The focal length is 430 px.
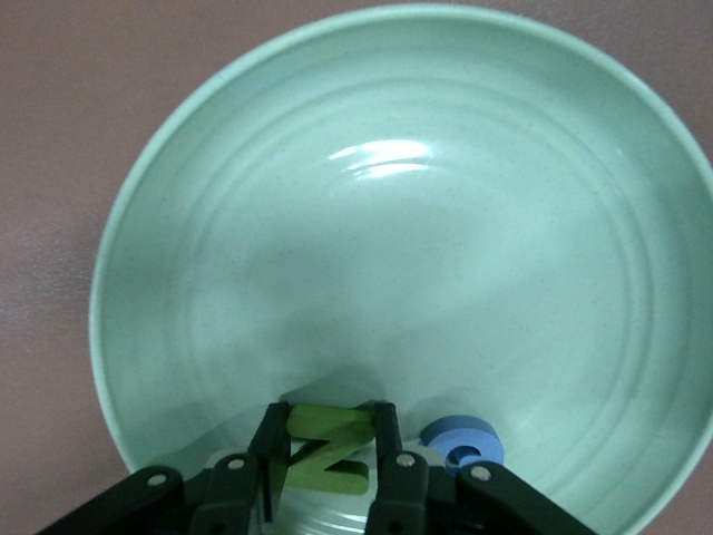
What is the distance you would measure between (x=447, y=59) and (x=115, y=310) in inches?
4.84

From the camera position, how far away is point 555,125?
132mm

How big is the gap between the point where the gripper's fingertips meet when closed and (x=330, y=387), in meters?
0.018

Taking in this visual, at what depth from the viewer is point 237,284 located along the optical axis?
0.148 meters

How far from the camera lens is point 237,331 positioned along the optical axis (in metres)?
0.152

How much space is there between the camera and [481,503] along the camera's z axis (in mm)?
100

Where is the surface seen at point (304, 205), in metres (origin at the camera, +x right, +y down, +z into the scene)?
(-0.018, -0.021, 0.142)

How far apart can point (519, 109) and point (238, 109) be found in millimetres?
84

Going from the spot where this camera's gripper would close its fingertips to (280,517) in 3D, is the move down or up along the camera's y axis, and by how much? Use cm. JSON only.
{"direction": "down", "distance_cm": 3.3}

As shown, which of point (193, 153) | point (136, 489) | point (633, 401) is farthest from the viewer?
point (633, 401)

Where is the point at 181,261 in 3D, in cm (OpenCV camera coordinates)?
(-5.8, -0.3, 14.1)

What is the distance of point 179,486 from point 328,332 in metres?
0.065

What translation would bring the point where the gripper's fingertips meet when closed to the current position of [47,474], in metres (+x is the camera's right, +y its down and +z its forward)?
(-0.112, 0.021, 0.004)

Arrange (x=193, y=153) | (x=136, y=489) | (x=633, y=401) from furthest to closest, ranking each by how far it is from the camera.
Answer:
(x=633, y=401), (x=193, y=153), (x=136, y=489)

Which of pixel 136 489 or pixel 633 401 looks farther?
pixel 633 401

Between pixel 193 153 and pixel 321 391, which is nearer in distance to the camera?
pixel 193 153

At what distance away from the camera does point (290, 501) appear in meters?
0.162

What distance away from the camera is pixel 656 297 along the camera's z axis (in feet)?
0.470

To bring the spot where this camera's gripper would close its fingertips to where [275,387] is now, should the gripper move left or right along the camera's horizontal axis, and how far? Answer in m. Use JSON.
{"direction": "left", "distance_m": 0.019}

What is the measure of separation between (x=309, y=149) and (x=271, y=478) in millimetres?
101

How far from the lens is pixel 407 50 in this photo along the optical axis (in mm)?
120

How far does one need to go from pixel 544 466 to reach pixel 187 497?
0.418 feet

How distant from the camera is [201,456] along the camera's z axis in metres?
0.152

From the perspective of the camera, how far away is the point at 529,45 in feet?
0.375

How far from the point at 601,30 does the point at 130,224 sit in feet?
0.516

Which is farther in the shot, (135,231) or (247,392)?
(247,392)

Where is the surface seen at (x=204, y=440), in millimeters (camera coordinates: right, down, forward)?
(-55, 61, 153)
